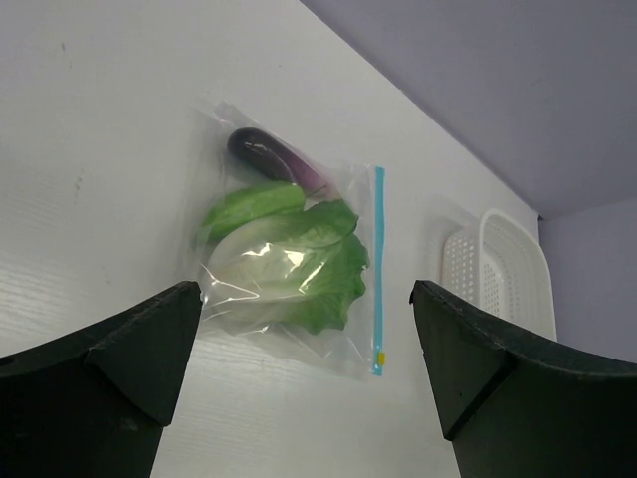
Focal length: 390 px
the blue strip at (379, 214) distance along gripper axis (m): 0.302
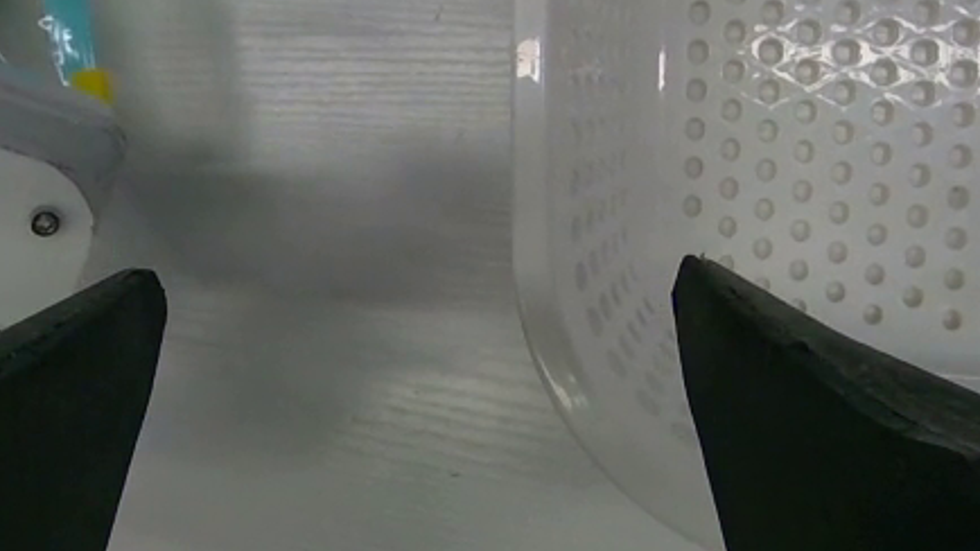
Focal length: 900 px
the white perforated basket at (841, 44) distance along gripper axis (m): 0.122
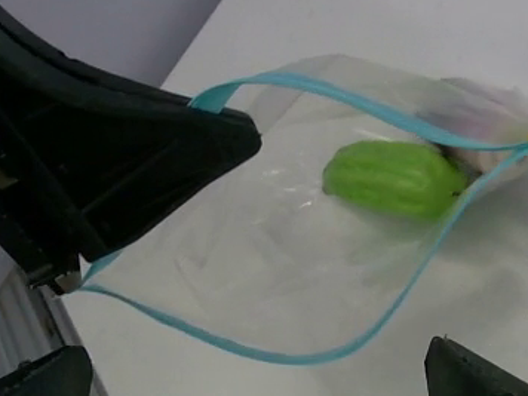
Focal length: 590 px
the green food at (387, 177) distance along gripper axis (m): 0.201
